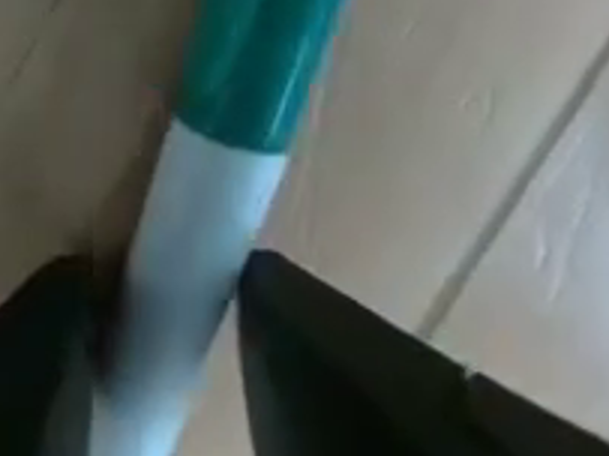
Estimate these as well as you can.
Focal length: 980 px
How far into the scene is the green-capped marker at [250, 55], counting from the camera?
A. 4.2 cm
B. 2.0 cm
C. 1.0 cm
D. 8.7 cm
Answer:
D.
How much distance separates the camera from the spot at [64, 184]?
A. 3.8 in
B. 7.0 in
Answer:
A.
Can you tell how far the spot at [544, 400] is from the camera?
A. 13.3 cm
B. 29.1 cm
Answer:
A.
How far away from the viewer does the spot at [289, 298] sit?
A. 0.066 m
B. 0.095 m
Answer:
B.
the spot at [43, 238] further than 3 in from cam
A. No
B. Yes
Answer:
B.
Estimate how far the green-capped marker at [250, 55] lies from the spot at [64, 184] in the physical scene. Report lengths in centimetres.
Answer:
2.5 cm
